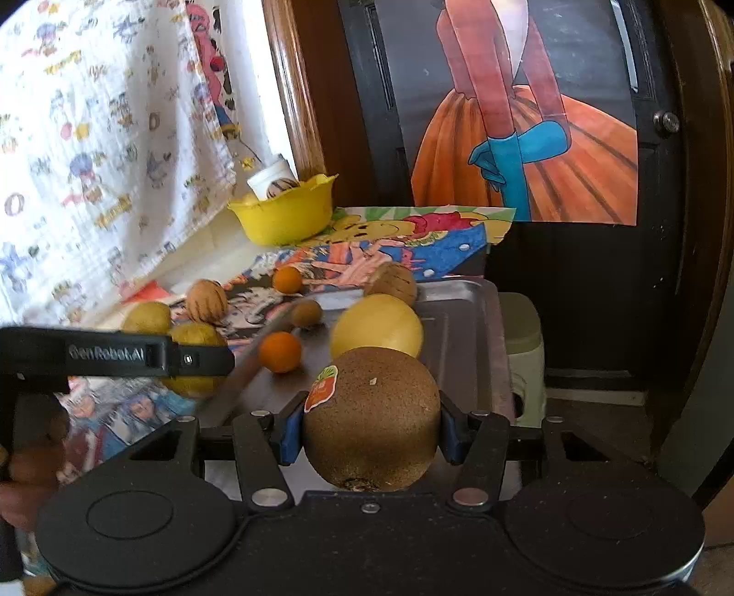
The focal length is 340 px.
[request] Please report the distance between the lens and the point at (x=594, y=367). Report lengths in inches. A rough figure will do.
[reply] 35 in, roughly.
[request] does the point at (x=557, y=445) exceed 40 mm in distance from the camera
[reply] Yep.
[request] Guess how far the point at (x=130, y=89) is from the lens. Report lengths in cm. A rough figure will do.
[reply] Looks like 36 cm.
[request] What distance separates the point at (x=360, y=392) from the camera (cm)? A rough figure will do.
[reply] 11 cm from the camera.
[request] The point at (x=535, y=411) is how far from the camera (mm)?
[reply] 734 mm or so.
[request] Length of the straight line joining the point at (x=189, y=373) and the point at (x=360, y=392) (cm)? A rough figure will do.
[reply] I get 11 cm.
